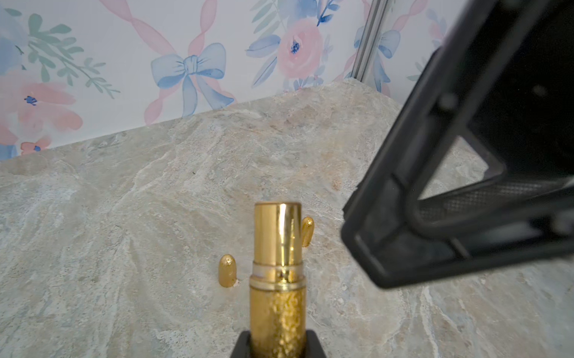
Is point (271, 45) further away from the camera than point (286, 171)? Return a boolean.
=> true
Estimate the true distance between point (271, 45) and point (43, 10). No need to be exact.
=> 368 millimetres
Can you tell me whether point (322, 32) or point (44, 274) is closer to the camera?
=> point (44, 274)
